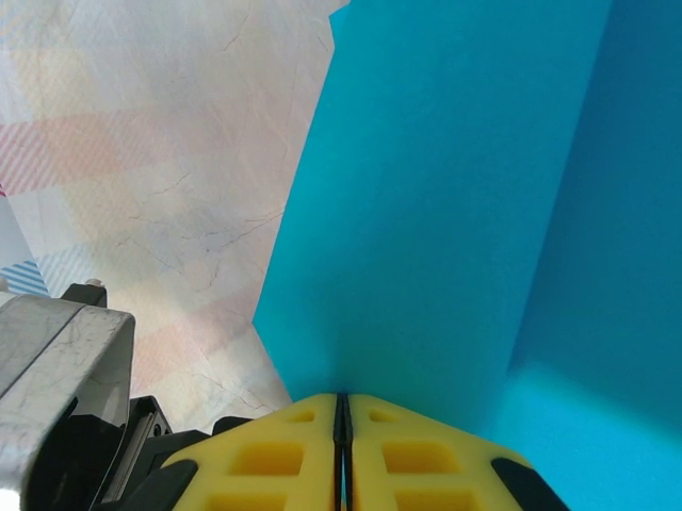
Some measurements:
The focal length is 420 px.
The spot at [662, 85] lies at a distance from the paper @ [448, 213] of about 3.9 cm.
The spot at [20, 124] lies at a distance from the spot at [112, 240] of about 15.0 cm.
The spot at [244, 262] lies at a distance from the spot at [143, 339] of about 18.5 cm.
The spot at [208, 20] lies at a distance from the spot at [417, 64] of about 7.8 cm.
